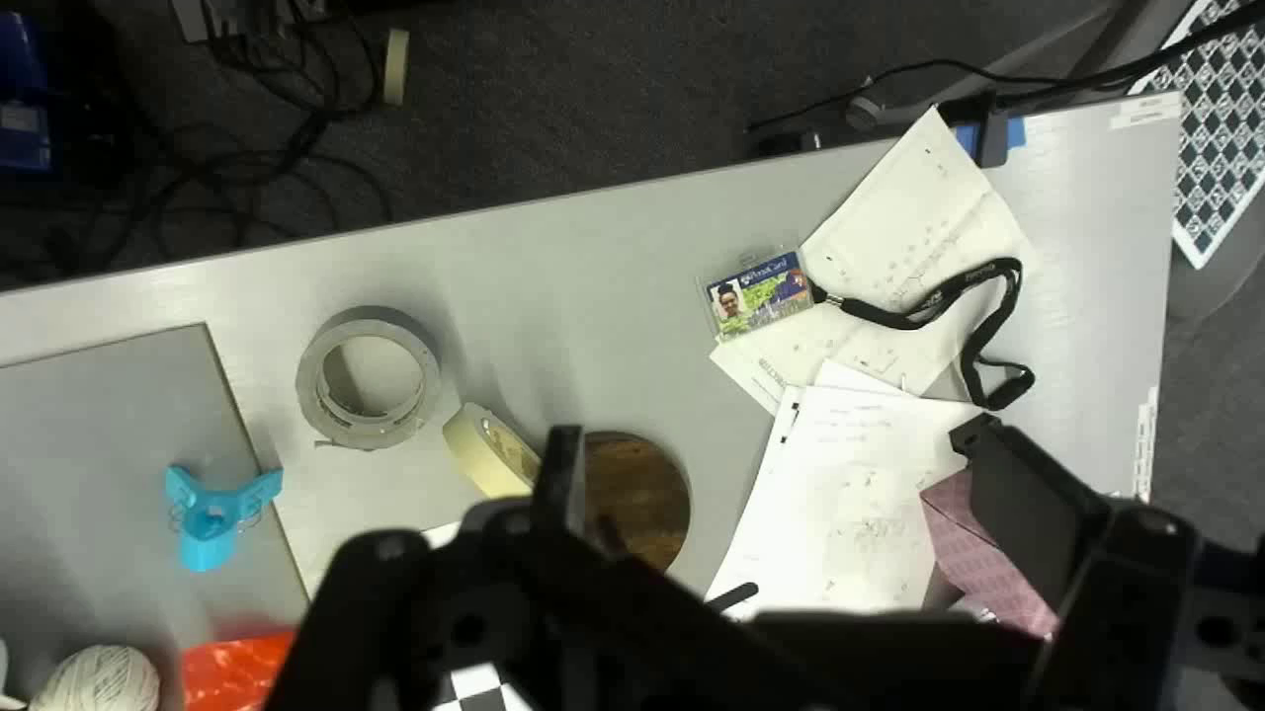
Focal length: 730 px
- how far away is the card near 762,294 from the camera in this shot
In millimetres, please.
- 637 mm.
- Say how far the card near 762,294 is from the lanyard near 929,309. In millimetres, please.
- 172 mm.
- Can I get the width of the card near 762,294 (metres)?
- 0.053 m.
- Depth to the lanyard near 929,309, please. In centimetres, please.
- 68.4 cm.
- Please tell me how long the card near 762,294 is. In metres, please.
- 0.088 m.
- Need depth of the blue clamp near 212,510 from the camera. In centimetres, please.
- 53.0 cm.
